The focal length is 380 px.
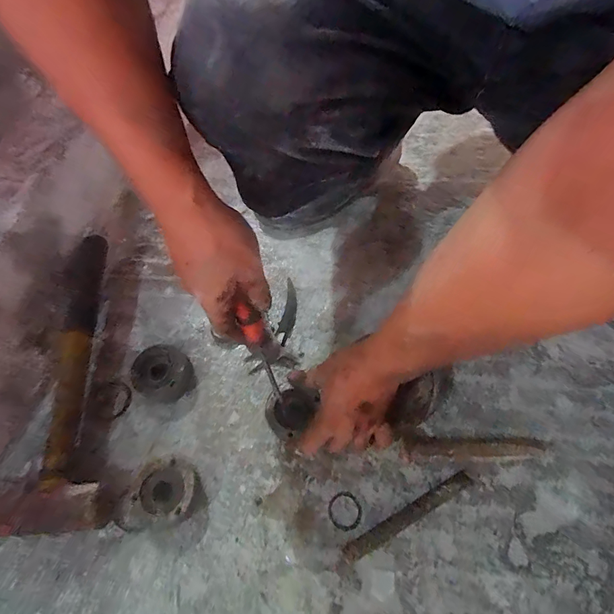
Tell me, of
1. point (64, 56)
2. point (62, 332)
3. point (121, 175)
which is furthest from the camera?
point (121, 175)

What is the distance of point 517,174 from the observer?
201mm

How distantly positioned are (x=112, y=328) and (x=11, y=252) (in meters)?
0.145

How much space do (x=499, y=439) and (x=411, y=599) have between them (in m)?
0.183

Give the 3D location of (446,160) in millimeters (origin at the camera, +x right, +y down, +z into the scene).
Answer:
(236, -247, 648)

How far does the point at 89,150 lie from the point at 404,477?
23.83 inches

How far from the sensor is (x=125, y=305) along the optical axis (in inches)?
21.44

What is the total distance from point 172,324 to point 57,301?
0.466 feet

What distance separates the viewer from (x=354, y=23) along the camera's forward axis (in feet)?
0.798

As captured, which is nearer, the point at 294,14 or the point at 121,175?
the point at 294,14

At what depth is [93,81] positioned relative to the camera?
231 mm

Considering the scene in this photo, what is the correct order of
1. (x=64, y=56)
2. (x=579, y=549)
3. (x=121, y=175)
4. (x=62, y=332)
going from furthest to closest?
(x=121, y=175)
(x=62, y=332)
(x=579, y=549)
(x=64, y=56)

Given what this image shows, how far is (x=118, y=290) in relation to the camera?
1.805ft

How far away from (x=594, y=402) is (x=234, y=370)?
431 mm

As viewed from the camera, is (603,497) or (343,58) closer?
(343,58)

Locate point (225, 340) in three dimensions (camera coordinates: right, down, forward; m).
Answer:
(-0.109, 0.045, 0.513)

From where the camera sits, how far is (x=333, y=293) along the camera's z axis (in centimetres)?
54.0

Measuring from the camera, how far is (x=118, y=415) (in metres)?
0.465

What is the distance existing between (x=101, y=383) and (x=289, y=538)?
295 millimetres

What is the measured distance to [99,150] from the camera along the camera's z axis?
1.861 feet

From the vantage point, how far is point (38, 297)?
1.558 feet

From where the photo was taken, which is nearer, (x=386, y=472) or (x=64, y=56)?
(x=64, y=56)

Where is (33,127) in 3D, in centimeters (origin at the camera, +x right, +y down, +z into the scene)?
(-38.4, -25.2, 53.9)
